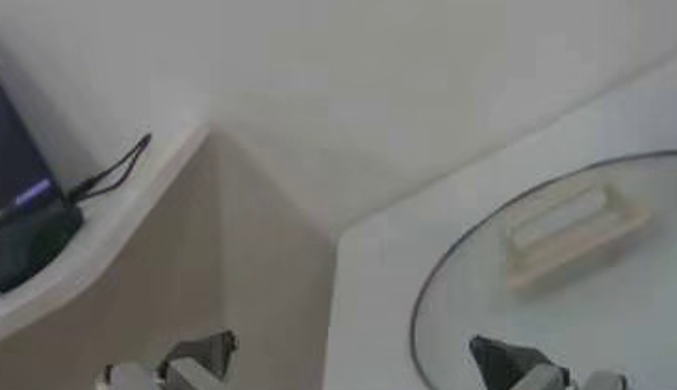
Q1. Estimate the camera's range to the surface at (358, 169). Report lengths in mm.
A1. 721 mm

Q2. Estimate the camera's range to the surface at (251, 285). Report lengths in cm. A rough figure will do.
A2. 79 cm

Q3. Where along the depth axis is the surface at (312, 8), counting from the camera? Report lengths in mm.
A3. 651 mm

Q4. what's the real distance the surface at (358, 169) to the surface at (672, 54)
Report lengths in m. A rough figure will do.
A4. 0.35 m

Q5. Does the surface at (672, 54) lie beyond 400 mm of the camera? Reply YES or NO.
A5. YES

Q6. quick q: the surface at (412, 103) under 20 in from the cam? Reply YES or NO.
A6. NO

